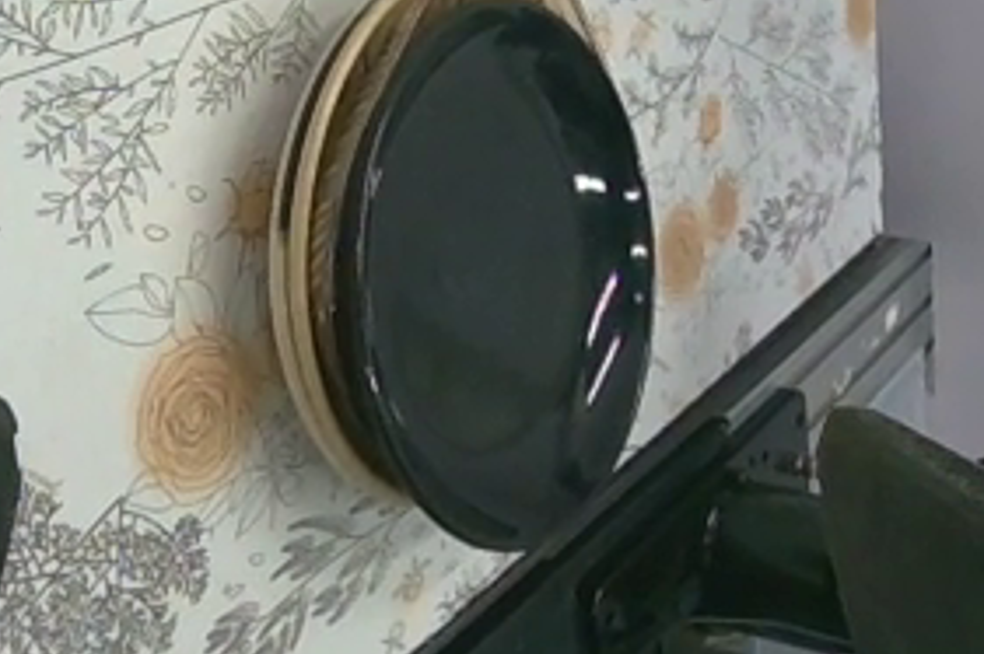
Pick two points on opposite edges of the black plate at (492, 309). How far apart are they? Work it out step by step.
Actual span ≈ 14.4 cm
Edges: (477, 543), (512, 5)
Span in the image = √((512 - 477)² + (543 - 5)²) = 539 px
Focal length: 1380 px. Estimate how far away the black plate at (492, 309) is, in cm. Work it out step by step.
Depth = focal length · actual span / span in the image = 1380 · 14.4 / 539 = 36.9 cm
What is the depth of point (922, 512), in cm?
11.9
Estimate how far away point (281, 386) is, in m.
0.359
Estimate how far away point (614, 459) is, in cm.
41.1
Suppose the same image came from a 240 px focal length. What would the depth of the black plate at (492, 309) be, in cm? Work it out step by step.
Depth = focal length · actual span / span in the image = 240 · 14.4 / 539 = 6.4 cm
